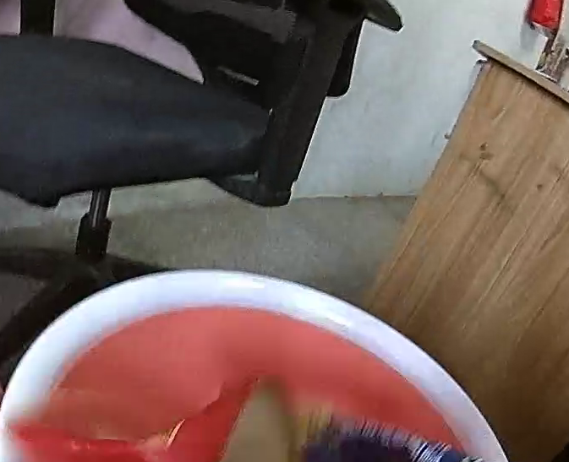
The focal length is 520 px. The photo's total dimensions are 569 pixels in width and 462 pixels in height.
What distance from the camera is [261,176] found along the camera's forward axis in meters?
0.545

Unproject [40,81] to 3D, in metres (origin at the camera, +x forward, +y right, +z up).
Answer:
(0.498, -0.245, 0.174)

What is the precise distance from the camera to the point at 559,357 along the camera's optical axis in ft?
2.073

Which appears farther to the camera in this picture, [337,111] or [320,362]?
[337,111]

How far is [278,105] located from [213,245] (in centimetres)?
88.3

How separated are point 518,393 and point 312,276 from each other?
80.9 centimetres

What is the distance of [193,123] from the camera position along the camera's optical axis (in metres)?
0.510

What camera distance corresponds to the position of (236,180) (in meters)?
0.561

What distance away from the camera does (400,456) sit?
0.162 m

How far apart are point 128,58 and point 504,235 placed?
0.582 meters

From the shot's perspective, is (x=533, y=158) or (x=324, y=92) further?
(x=533, y=158)

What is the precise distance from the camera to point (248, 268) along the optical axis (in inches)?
52.27

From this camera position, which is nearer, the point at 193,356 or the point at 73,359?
the point at 73,359

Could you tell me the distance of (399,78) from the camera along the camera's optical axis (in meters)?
1.867

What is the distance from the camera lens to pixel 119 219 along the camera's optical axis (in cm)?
129.0

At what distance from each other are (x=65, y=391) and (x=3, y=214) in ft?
3.231

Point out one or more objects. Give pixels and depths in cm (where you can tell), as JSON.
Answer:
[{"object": "red basin", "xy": [19, 399], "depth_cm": 19.3}, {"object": "crushed red paper cup", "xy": [163, 450]}]

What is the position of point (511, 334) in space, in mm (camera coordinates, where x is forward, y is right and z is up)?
(678, 325, -124)
